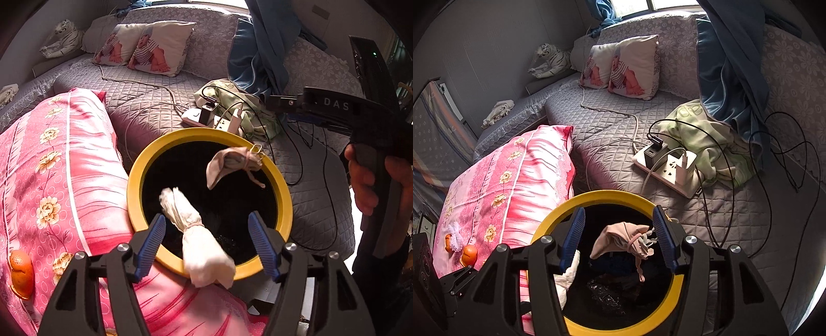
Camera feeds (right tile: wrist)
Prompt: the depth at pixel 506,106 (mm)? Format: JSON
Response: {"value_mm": 1465}

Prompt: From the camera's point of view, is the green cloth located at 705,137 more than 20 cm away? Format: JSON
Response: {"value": true}

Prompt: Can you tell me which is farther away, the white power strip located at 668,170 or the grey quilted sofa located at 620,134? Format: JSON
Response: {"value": "grey quilted sofa"}

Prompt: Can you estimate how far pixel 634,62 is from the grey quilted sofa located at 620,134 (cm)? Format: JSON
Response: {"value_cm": 47.2}

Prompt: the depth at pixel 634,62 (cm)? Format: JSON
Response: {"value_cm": 71.7}

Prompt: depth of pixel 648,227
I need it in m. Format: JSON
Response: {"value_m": 0.213}

